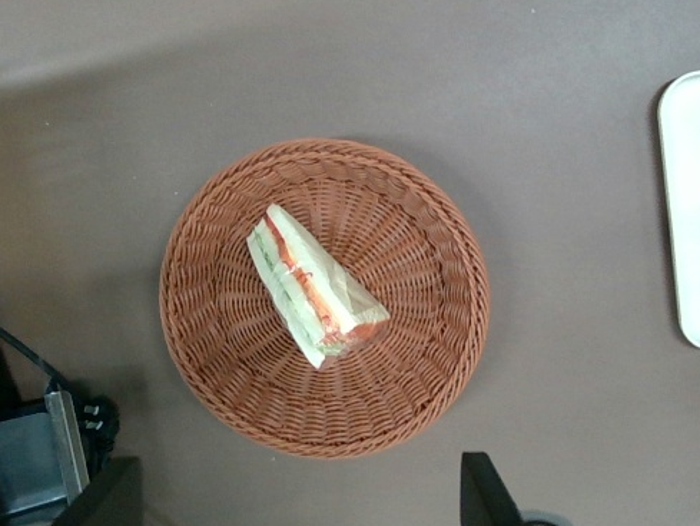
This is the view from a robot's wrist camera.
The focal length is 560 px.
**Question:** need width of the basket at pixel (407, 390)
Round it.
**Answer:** Best guess: 29 cm.

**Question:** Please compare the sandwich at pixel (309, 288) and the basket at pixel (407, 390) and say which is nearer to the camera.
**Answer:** Pretty sure it's the sandwich.

